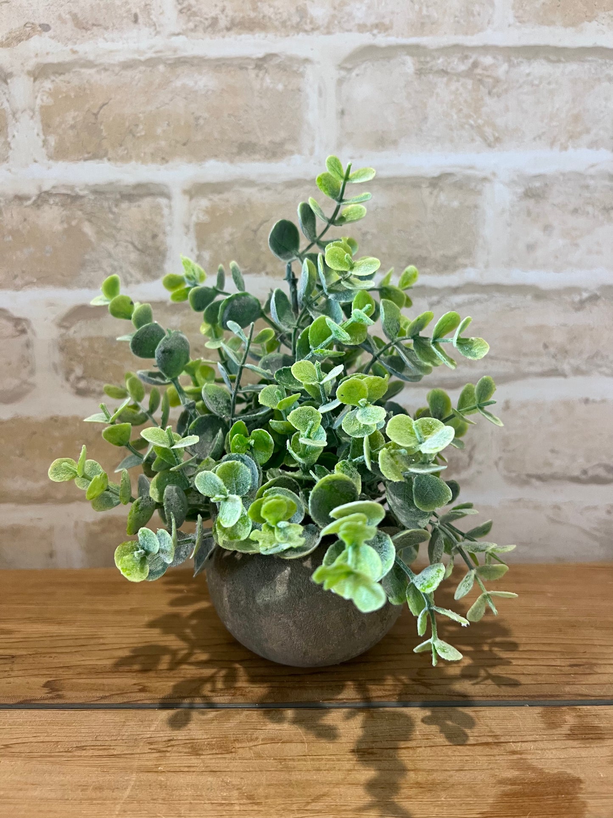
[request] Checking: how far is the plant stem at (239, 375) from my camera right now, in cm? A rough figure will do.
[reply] 39 cm
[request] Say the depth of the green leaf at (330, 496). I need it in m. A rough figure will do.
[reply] 0.33 m
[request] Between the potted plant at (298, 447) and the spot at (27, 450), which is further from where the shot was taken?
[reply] The spot at (27, 450)
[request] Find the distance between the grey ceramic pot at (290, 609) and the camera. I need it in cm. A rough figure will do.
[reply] 37 cm
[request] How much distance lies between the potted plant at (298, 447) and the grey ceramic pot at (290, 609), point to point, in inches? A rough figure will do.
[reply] 3 in
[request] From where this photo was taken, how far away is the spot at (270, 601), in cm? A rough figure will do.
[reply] 38 cm
